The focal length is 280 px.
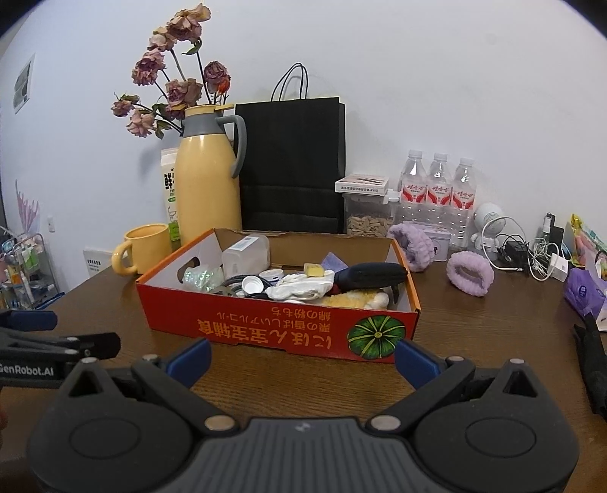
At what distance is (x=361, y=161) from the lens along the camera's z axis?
0.638m

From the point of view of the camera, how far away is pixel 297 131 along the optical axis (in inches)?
21.51

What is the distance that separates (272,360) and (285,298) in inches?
2.77

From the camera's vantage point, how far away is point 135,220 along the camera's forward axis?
0.907 m

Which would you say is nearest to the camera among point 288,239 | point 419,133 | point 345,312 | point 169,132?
point 345,312

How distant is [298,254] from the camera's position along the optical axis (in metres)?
0.493

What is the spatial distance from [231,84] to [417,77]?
48.3cm

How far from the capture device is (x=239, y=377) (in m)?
0.271

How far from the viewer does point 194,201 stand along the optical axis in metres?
0.507

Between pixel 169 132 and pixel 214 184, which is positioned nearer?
pixel 214 184

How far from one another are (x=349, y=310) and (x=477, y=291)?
28.9 centimetres

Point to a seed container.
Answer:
[366,207]

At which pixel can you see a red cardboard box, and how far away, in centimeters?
(281, 330), 28.9 centimeters

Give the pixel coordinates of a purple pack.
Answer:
[584,292]

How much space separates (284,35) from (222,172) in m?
0.432

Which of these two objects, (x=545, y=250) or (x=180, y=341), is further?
(x=545, y=250)

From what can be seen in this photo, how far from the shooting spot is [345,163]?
0.610m

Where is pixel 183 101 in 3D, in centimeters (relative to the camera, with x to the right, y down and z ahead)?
(-25.9, -36.9, 48.4)

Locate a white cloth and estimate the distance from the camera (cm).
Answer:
[304,286], 30.4 cm

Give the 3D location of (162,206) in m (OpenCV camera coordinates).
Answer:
(-0.477, -0.228, 0.847)

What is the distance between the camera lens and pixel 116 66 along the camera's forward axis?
65.2 centimetres
